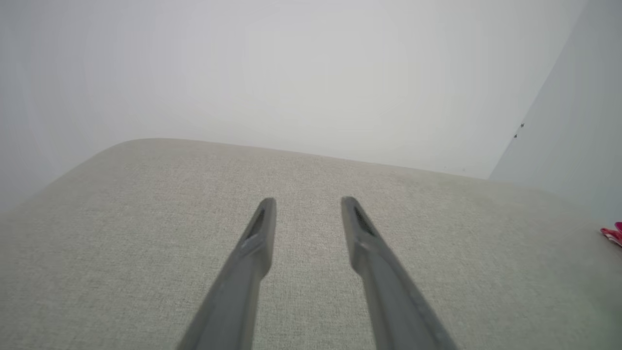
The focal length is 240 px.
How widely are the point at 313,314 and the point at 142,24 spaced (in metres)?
0.637

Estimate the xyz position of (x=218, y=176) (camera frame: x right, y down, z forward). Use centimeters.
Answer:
(-14.3, 1.8, 37.6)

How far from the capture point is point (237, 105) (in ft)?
1.999

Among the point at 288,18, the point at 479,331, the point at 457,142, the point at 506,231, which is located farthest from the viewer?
the point at 457,142

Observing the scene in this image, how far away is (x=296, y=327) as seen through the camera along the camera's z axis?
200 mm

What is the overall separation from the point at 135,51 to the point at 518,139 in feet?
3.542

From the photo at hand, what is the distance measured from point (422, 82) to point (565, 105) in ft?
1.566

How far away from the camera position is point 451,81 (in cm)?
62.0

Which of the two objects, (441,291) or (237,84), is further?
(237,84)

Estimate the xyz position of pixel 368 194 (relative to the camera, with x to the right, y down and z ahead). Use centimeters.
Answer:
(9.4, 4.6, 38.4)

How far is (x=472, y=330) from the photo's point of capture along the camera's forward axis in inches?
8.59

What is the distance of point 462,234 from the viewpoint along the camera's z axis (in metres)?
0.329

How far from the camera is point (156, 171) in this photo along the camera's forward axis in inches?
14.73

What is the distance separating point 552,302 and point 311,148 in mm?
547

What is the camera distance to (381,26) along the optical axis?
536mm

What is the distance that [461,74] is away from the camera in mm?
613

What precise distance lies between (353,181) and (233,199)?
204mm

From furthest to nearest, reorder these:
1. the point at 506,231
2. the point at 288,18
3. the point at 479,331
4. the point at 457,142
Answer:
the point at 457,142, the point at 288,18, the point at 506,231, the point at 479,331

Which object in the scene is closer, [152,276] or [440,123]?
[152,276]

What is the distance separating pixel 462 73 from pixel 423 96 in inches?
4.41

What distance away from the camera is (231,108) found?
61.2 cm

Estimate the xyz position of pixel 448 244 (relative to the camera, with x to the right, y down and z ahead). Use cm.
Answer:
(18.1, 10.3, 30.7)

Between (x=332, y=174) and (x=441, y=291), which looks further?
(x=332, y=174)
